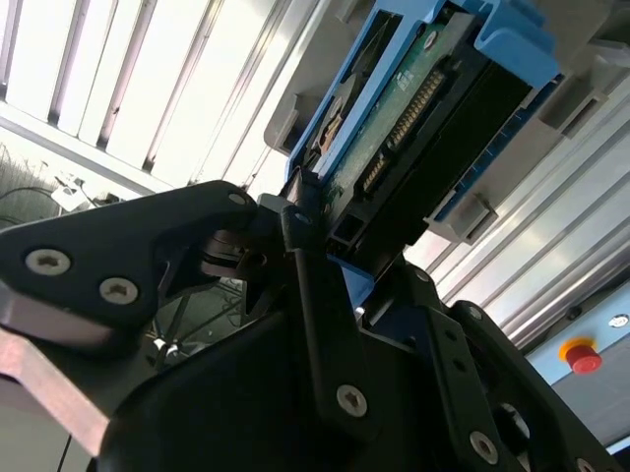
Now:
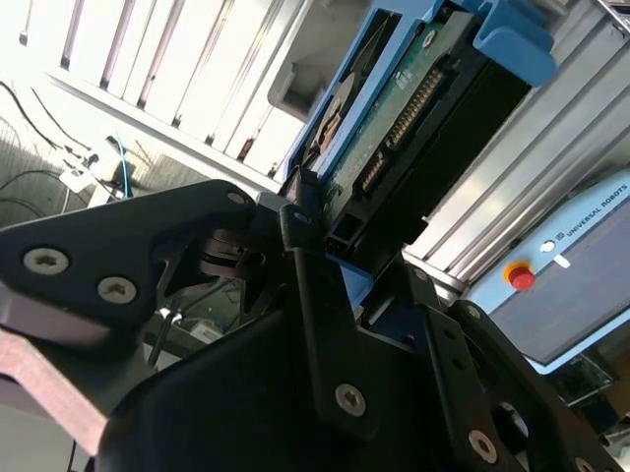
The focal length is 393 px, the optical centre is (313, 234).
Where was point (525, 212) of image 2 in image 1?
[587, 276]
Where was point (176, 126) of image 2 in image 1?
[148, 171]
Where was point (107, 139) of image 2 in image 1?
hidden
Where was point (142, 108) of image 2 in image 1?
[103, 149]
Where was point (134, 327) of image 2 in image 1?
on the gripper
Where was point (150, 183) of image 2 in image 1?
hidden
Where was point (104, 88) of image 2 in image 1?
[54, 124]
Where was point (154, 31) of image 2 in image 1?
[114, 53]
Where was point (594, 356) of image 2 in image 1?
hidden
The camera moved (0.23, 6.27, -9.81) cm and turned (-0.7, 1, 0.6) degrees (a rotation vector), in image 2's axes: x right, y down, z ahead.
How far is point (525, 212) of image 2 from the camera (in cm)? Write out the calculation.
Same point in image 1: (587, 276)
Lens distortion: small
With the camera's turn undone = (587, 276) rotated by (0.7, -1, -0.6) degrees = (577, 268)
Parallax in y = 268 - 212 = 56 px
Pixels from centre = 268 - 234 = 34 px
Depth = (focal length × move down - pixels from centre × move ahead) / parallax = (393 × 6.27 - 34 × (-9.81)) / 56 = (2464.11 - (-333.54)) / 56 = 2797.65 / 56 = 50.0 cm
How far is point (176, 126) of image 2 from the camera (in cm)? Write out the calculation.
Same point in image 1: (148, 171)
Lens distortion: small
With the camera's turn undone = (148, 171) rotated by (0.7, -1, -0.6) degrees = (139, 167)
Parallax in y = 167 - 126 = 41 px
Pixels from centre = 167 - 234 = -67 px
Depth = (focal length × move down - pixels from centre × move ahead) / parallax = (393 × 6.27 - (-67) × (-9.81)) / 41 = (2464.11 - 657.27) / 41 = 1806.84 / 41 = 44.1 cm
